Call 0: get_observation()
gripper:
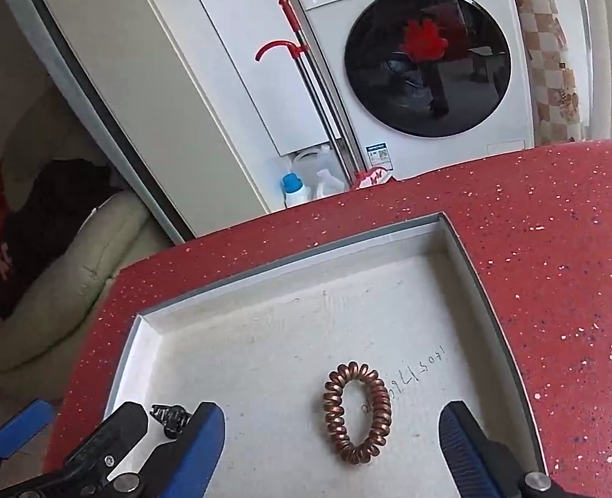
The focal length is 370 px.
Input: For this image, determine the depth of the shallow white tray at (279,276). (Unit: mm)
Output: 302 mm
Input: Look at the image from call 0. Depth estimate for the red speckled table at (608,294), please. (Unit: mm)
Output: 190 mm
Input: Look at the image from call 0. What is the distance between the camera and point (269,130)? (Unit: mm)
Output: 1204 mm
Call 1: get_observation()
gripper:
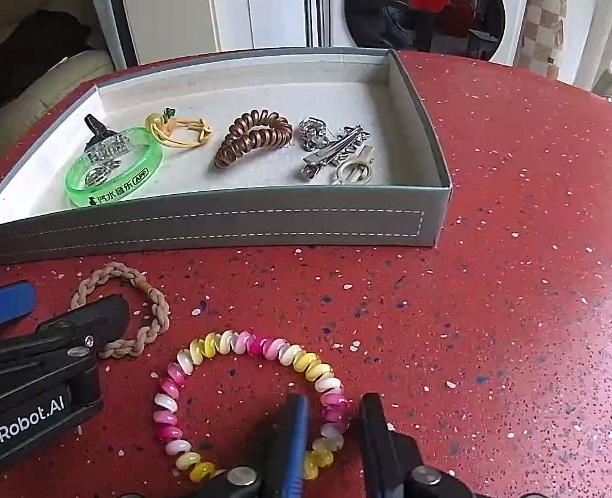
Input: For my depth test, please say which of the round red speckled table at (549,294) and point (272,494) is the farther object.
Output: The round red speckled table at (549,294)
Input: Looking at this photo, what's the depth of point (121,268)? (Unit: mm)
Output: 170 mm
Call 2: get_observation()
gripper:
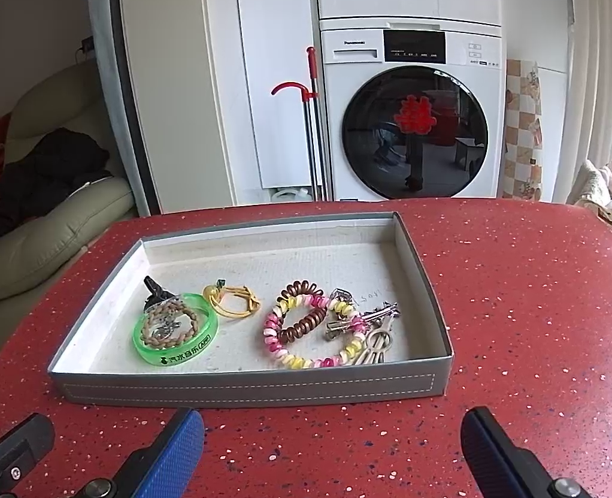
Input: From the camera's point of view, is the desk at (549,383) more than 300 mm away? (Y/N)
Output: N
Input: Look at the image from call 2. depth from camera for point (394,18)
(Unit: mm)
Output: 983 mm
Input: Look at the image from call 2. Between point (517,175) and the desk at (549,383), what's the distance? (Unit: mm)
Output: 1233 mm
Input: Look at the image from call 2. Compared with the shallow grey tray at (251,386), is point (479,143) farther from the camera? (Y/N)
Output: Y
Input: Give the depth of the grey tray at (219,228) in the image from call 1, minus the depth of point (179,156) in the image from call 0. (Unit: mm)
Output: -771 mm
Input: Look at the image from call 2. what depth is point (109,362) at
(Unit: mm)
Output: 272 mm
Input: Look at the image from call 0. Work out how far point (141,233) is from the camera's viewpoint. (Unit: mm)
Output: 1059 mm
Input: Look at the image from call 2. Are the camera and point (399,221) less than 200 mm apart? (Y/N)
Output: N
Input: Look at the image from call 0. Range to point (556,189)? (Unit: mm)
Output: 283 mm
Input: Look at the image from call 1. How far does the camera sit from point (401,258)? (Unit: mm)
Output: 170 mm
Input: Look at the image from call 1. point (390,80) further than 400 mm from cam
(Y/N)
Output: N
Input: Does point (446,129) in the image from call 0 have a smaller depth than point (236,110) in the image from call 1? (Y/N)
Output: N
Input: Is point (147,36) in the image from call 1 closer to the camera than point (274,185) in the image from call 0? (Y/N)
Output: Y
